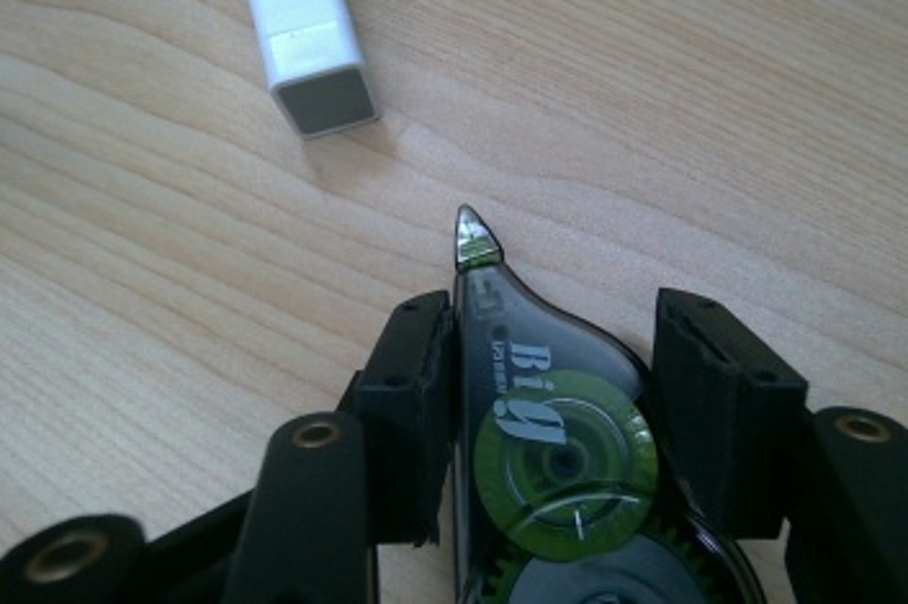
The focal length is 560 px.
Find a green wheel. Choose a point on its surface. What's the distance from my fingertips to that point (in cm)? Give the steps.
Where the fingertips would meet: at (550, 327), depth ≈ 11.2 cm
Green wheel: at (569, 484), depth ≈ 7.8 cm
Ahead = object depth − fingertip depth = 7.8 − 11.2 = -3.4 cm
Right of the fingertips ≈ 0.0 cm
Down from the fingertips ≈ 2.0 cm
Straight-line distance = √(ahead² + right² + down²) = √((-3.4)² + 0.0² + 2.0²) = 3.9 cm
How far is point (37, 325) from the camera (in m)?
0.12
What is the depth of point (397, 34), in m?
0.14
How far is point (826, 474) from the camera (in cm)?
6.0
